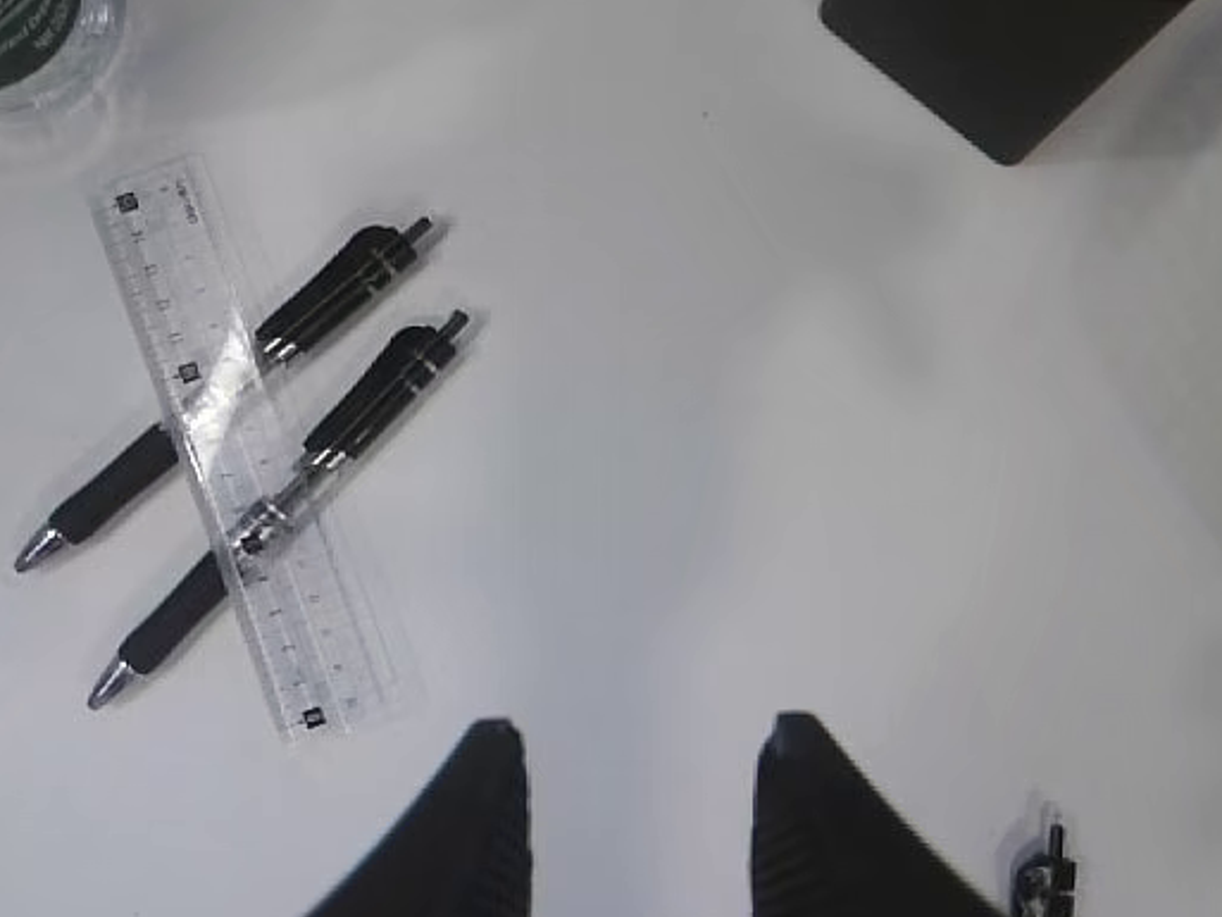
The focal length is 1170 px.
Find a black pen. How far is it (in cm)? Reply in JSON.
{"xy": [408, 370], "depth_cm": 32.8}
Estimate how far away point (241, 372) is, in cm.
33.2
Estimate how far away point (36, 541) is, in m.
0.322
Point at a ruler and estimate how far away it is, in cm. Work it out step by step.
Position in the image: (313, 634)
Edges: (136, 173), (347, 727)
Size in the image = √((347 - 136)² + (727 - 173)²) = 593 px
Real size ≈ 17.0 cm
Depth = focal length · real size / size in the image = 1170 · 17.0 / 593 = 33.5 cm
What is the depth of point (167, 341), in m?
0.334
